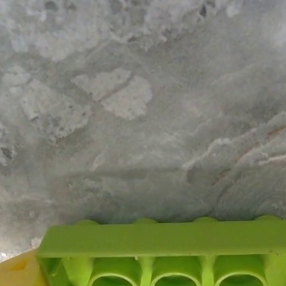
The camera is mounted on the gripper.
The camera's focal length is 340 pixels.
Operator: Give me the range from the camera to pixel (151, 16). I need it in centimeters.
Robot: 6.6 cm
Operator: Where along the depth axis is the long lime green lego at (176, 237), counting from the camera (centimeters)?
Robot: 7.9 cm
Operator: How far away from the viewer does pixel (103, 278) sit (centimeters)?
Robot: 8.9 cm
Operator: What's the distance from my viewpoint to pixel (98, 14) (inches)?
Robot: 2.7 in
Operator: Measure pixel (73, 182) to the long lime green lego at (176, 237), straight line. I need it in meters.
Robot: 0.030 m
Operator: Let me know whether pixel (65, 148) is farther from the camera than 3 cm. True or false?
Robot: true
